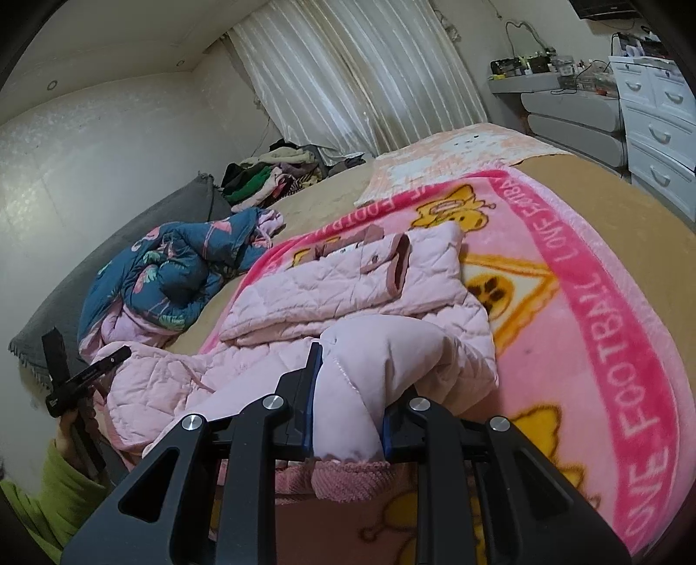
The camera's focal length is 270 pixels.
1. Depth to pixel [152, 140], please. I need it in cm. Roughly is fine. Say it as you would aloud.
one hundred seventy-two centimetres
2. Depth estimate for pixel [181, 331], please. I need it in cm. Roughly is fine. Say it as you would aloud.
eighty-eight centimetres
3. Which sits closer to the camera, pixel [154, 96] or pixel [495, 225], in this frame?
pixel [495, 225]
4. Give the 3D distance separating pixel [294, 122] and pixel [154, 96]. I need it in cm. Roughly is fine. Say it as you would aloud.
one hundred sixty-six centimetres
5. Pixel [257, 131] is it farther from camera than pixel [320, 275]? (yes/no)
yes
